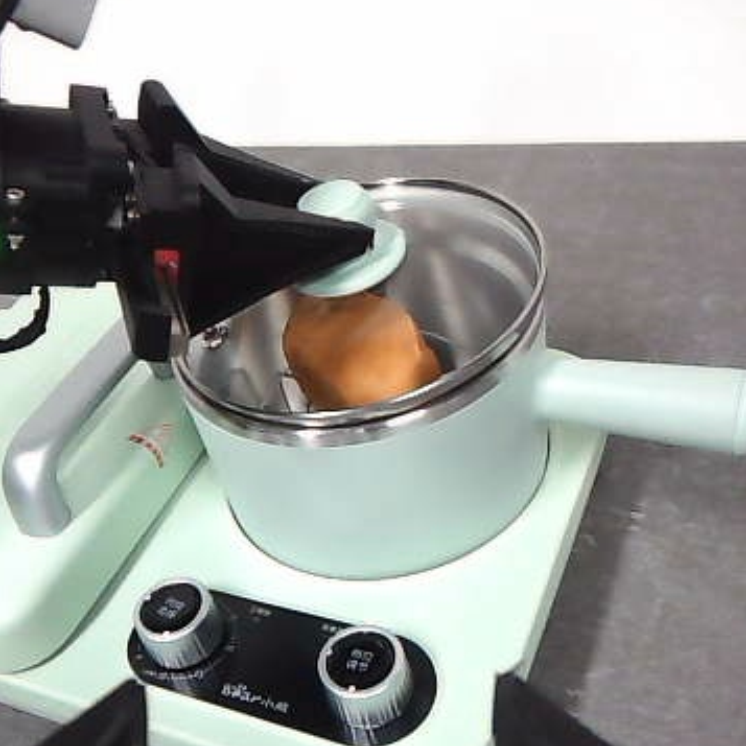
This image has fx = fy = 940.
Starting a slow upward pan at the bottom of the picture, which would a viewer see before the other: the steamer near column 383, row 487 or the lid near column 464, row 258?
the steamer
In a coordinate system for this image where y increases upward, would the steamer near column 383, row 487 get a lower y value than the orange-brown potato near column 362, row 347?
yes
